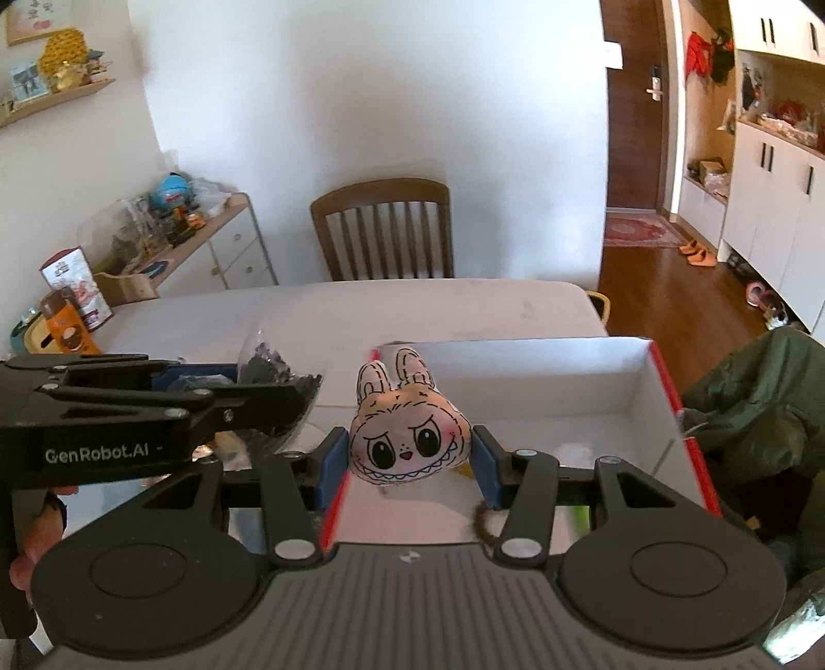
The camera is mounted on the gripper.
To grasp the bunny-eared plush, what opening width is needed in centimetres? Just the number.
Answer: 4.1
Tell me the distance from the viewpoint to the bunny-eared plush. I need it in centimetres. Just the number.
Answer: 13.6
